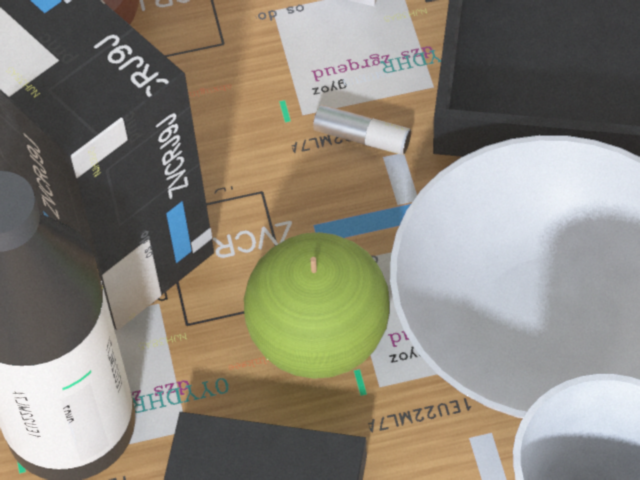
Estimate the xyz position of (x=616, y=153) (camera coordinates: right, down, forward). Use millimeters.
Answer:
(146, -43, 943)

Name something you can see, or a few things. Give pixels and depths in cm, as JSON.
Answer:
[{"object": "battery", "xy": [362, 129], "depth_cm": 99.5}]

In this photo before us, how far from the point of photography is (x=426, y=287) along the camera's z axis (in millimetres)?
934

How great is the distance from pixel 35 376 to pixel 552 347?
26.2 centimetres

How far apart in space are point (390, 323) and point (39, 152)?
0.664ft

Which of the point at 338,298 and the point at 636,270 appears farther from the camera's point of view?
the point at 636,270

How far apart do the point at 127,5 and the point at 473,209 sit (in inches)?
9.08

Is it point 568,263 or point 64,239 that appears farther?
point 568,263

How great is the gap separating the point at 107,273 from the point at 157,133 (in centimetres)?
8.5

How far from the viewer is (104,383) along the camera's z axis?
0.857 metres

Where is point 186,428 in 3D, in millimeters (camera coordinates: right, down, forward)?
(-63, 88, 897)

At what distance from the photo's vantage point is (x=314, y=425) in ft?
3.020

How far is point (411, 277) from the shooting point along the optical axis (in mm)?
926

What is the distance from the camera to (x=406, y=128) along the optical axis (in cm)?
99.5

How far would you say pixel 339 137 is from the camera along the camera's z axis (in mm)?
1004

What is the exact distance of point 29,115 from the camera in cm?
83.4

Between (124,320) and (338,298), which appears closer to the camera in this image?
(338,298)

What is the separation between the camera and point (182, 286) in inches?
37.97
